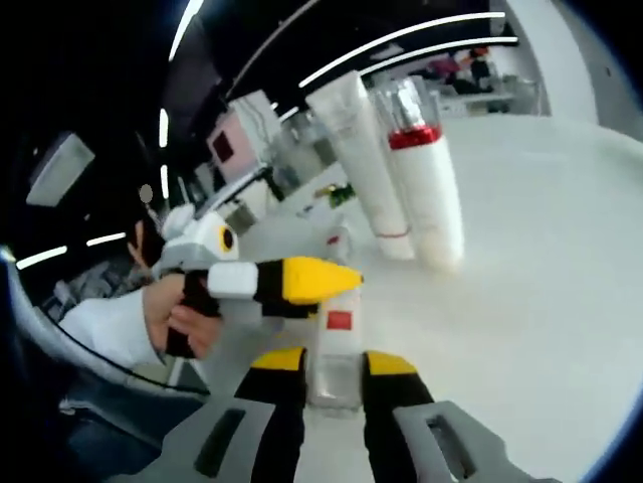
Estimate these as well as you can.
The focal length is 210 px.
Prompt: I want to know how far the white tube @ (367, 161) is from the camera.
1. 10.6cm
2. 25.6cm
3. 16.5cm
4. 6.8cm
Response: 3. 16.5cm

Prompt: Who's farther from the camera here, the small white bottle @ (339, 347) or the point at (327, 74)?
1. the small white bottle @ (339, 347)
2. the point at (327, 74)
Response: 2. the point at (327, 74)

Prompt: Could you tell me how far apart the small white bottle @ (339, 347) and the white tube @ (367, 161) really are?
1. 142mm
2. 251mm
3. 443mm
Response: 1. 142mm

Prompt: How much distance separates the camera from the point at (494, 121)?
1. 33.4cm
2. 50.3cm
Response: 2. 50.3cm

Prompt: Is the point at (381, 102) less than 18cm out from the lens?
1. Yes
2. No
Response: 1. Yes

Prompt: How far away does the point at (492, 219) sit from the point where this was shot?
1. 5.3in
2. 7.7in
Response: 2. 7.7in

